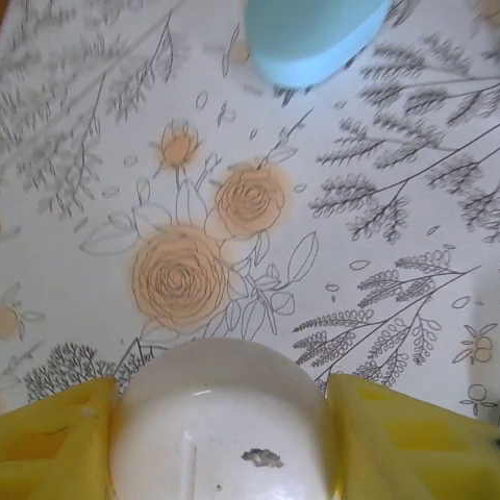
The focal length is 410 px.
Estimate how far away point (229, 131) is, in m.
0.168
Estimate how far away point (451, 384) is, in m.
0.139
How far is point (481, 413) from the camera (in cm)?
13.6
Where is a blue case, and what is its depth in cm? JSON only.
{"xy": [301, 41], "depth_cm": 14.1}
